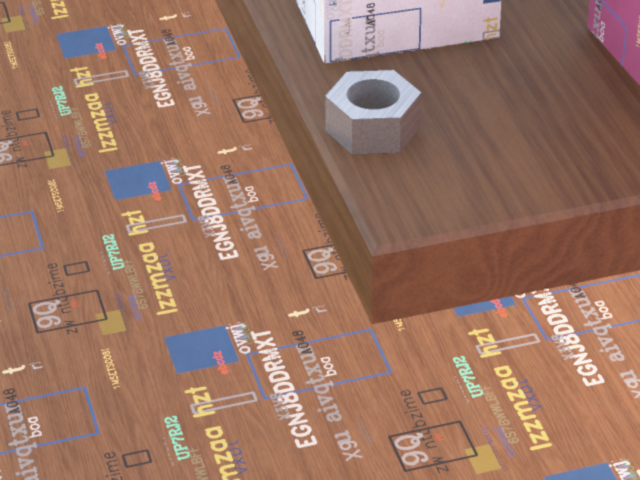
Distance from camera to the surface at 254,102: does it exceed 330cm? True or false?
False

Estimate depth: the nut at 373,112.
61cm

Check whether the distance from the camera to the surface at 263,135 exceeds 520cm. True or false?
False

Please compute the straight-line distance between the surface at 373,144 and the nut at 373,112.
1cm

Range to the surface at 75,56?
231cm

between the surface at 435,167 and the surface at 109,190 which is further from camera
The surface at 109,190

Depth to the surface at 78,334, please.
193cm

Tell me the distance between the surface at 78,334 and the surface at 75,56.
49cm

